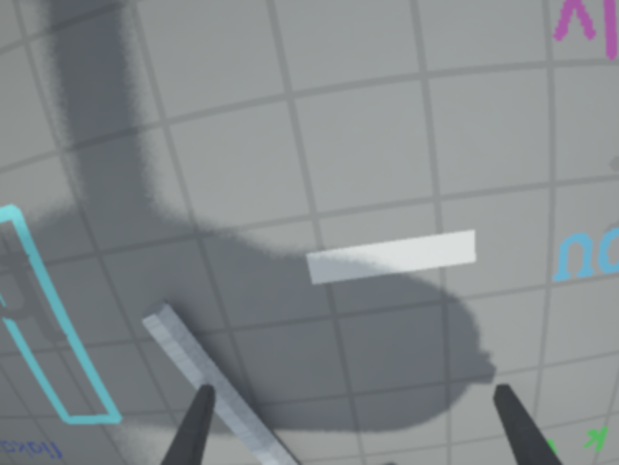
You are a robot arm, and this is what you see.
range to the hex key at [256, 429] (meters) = 0.12
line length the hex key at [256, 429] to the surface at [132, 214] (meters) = 0.06
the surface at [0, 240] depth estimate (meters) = 0.11
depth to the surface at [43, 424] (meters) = 0.14
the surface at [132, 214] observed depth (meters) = 0.11
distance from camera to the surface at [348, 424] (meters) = 0.13
